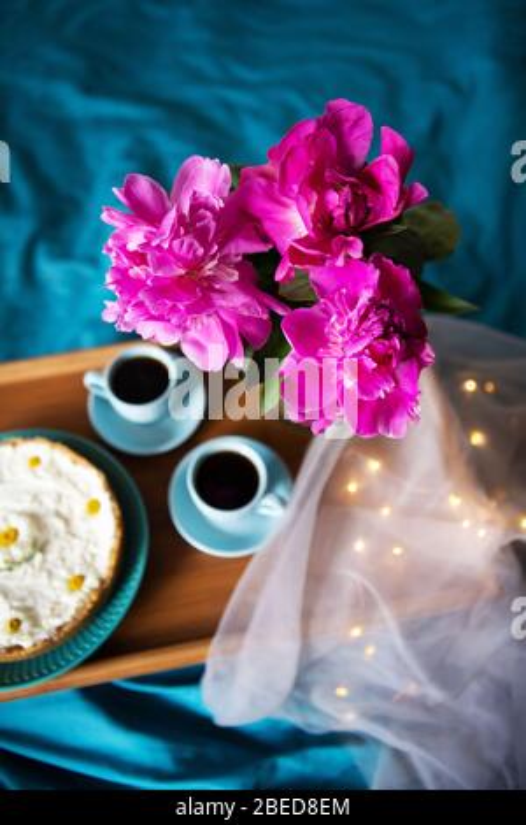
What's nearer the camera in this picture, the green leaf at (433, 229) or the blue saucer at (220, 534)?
The green leaf is nearer the lens.
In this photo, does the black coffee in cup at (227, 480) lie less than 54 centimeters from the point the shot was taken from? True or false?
false
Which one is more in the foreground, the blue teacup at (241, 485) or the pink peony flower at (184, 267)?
The pink peony flower is the nearer one.
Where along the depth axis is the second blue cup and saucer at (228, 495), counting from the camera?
The depth is 106.7 centimeters.
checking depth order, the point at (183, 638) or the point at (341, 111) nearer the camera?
The nearer one is the point at (341, 111).
